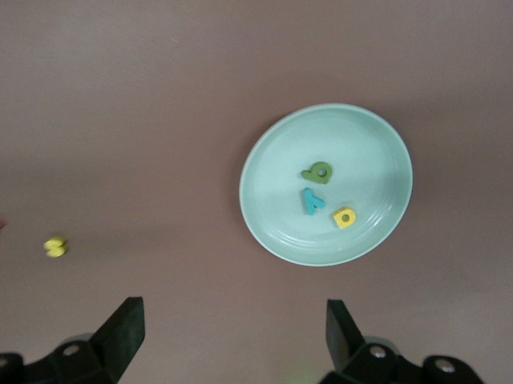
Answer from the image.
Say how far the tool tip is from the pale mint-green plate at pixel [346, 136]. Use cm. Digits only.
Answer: 25.0
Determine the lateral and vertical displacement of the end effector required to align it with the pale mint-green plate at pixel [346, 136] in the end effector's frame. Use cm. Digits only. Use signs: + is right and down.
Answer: [11.2, -10.2]
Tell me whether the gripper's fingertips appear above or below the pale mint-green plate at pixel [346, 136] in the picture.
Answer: below
